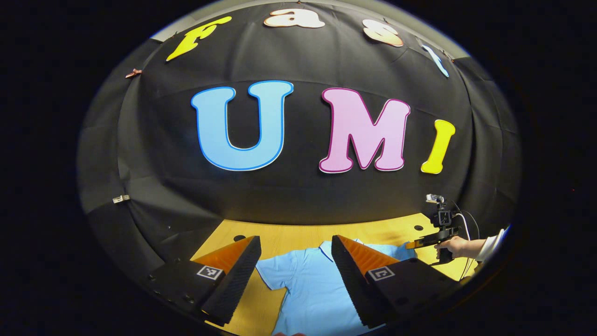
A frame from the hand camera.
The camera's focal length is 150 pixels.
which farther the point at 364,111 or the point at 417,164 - The point at 417,164
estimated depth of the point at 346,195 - 531mm
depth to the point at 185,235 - 498mm
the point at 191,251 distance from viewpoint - 440mm
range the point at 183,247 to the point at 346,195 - 771mm
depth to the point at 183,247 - 442mm
